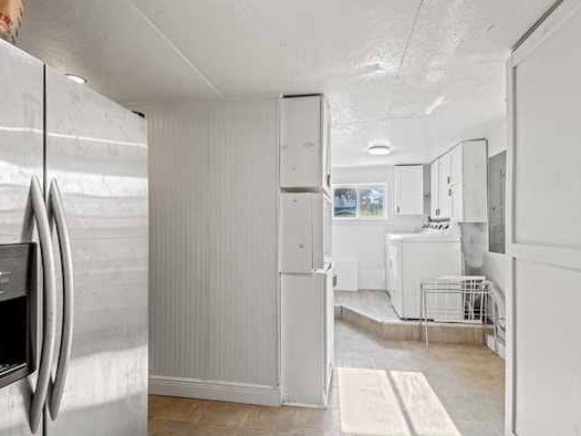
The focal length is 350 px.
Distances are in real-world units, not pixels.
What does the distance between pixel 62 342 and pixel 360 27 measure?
1595 mm

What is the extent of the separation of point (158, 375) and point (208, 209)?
125 cm

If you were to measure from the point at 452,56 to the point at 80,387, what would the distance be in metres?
2.13

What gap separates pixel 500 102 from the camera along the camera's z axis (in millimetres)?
2574

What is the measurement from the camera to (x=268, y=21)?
1520 mm

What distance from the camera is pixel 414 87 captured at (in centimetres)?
227

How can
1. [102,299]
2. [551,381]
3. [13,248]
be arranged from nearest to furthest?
[13,248]
[102,299]
[551,381]

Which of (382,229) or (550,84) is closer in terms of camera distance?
(550,84)

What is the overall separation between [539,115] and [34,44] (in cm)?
237

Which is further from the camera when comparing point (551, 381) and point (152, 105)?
point (152, 105)

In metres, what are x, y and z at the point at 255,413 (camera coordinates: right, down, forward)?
(-0.23, 1.26, 2.25)

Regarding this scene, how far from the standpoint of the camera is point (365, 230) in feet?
19.0

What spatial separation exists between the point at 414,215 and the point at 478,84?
3.47 m

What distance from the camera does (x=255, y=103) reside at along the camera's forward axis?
2.42 m

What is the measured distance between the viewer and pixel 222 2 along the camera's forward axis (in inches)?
54.9

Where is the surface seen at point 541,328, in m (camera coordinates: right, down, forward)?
(1.10, 0.48, 1.55)

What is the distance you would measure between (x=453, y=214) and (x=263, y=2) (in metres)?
3.42

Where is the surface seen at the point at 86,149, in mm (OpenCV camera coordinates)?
(-605, -202, 1046)

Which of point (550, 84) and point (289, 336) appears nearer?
point (550, 84)

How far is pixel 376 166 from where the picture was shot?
5.58 meters

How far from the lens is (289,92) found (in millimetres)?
2343

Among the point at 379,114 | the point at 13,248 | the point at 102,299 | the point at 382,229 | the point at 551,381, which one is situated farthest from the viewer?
the point at 382,229

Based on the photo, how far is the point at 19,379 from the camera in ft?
2.70
